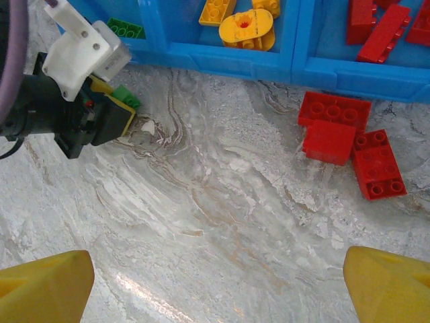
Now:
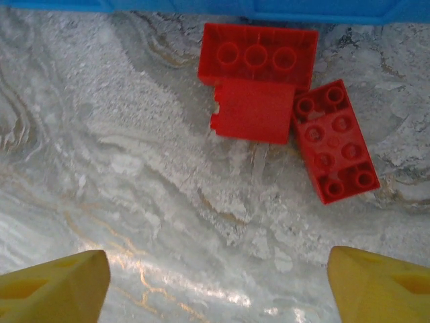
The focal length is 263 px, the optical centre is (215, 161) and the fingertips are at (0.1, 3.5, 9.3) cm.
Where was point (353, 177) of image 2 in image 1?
[389, 185]
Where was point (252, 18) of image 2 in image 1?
[333, 91]
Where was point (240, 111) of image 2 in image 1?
[321, 137]
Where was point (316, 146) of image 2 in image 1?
[366, 164]
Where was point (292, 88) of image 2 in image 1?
[354, 129]
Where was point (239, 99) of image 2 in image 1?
[322, 131]
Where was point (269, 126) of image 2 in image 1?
[339, 147]
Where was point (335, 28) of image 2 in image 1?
[382, 103]
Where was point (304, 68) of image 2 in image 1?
[361, 120]
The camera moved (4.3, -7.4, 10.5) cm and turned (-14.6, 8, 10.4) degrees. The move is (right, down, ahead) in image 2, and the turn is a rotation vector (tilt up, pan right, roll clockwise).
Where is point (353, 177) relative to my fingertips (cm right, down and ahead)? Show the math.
Same point in image 1: (389, 185)
Lens distortion: small
Without the rotation = (389, 185) rotated by (14.6, -8, -10.4) degrees = (339, 91)
Parallax in y = 91 - 177 = -86 px
Pixels from centre = 91 - 161 = -70 px
Depth = (focal length × move down - pixels from centre × move ahead) / parallax = (263 × (-7.4) - (-70) × 10.5) / (-86) = (-1946.2 - (-735)) / (-86) = -1211.2 / (-86) = 14.1 cm
Right of the camera = (x - centre x) × depth / focal length = (353 - 215) × 14.1 / 263 = 7.4 cm
Down from the camera = (y - centre y) × depth / focal length = (177 - 161) × 14.1 / 263 = 0.9 cm
Offset = (right, down, depth) - fingertips = (7.4, 0.9, 14.1) - (0.1, 3.5, 9.3) = (7.3, -2.6, 4.8) cm
Between the fingers? no
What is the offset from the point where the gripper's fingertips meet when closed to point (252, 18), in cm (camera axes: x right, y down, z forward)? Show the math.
Same point in image 1: (333, 91)
Lens distortion: small
Without the rotation = (333, 91) rotated by (14.6, -8, -10.4) degrees = (281, -1)
Parallax in x = 281 - 252 = 29 px
Pixels from centre = 281 - 215 = 66 px
Depth = (focal length × move right - pixels from centre × move ahead) / parallax = (263 × 4.3 - 66 × 10.5) / 29 = (1130.9 - 693) / 29 = 437.9 / 29 = 15.1 cm
Right of the camera = (x - centre x) × depth / focal length = (252 - 215) × 15.1 / 263 = 2.1 cm
Down from the camera = (y - centre y) × depth / focal length = (18 - 161) × 15.1 / 263 = -8.2 cm
Offset = (right, down, depth) - fingertips = (2.1, -8.2, 15.1) - (0.1, 3.5, 9.3) = (2.0, -11.7, 5.8) cm
Between the fingers? no
